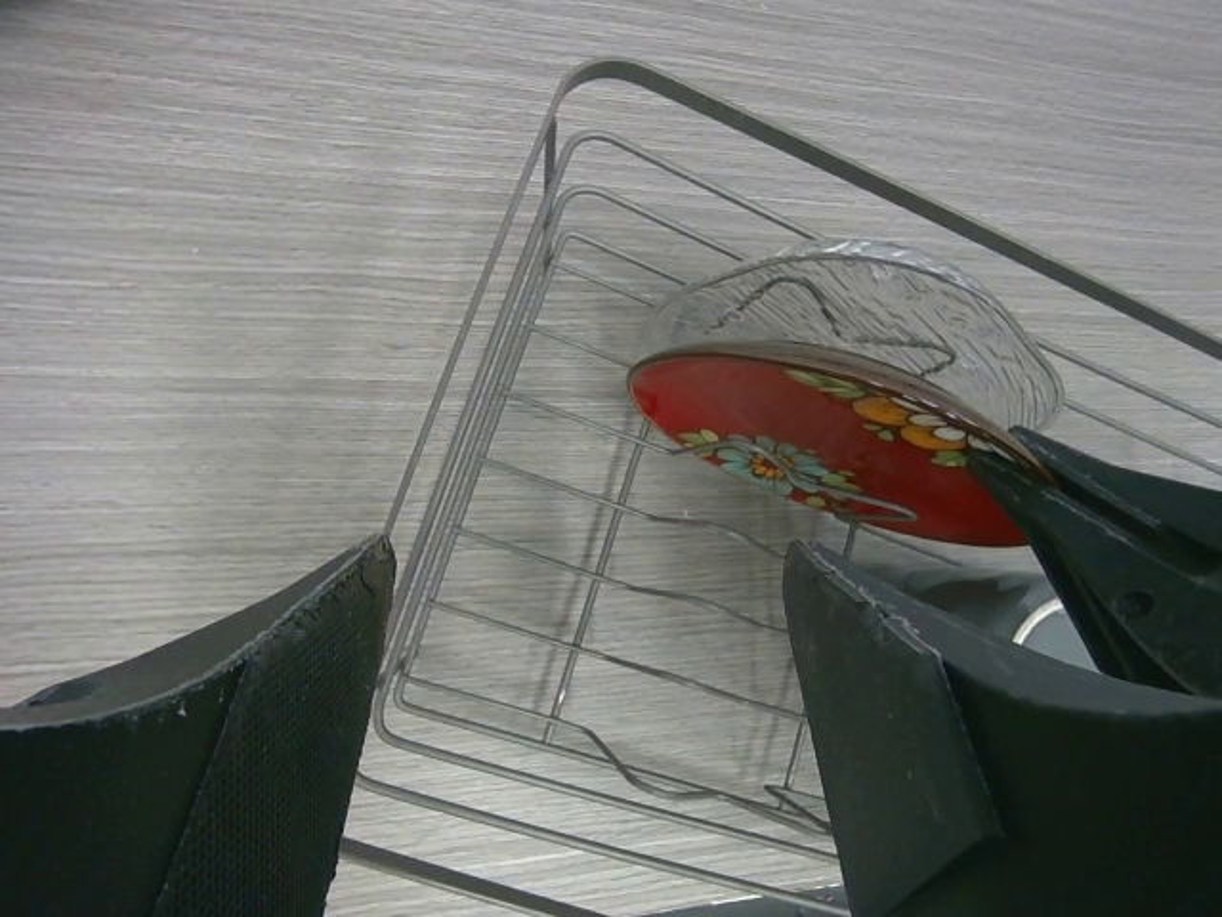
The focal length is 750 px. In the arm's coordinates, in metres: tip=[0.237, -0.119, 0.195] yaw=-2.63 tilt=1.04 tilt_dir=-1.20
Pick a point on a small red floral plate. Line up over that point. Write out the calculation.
Small red floral plate: at (833, 430)
Spot straight below the gripper: (495, 563)
Gap right in the image ~ 0.102 m
Gap up in the image ~ 0.045 m
Image right, in the arm's axes = (cos(yaw), sin(yaw)) = (cos(-2.63), sin(-2.63)) = (-0.872, -0.490)
Image up, in the arm's axes = (-sin(yaw), cos(yaw)) = (0.490, -0.872)
Move = gap right * image right + gap up * image up = 0.102 * (-0.872, -0.490) + 0.045 * (0.490, -0.872) = (-0.067, -0.089) m
Target = tip + move = (0.237, -0.119) + (-0.067, -0.089) = (0.170, -0.208) m
Length of the move = sqrt((-0.067)**2 + (-0.089)**2) = 0.111 m
Lined up to begin with (within 0.02 m)? 0.111 >= 0.02, so no
